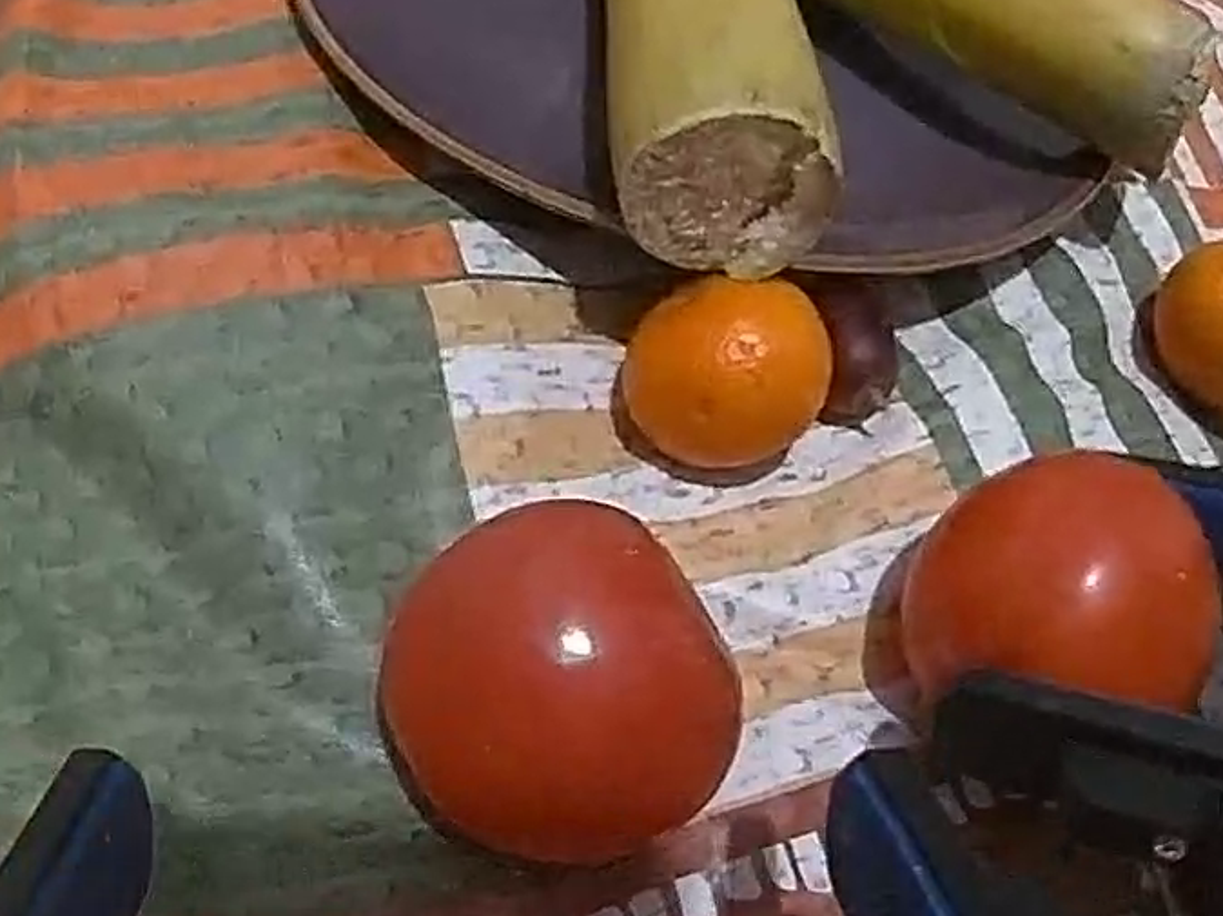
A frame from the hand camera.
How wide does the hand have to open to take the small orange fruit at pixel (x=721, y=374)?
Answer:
3.3 cm.
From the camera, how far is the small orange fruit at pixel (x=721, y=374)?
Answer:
16.7 cm.
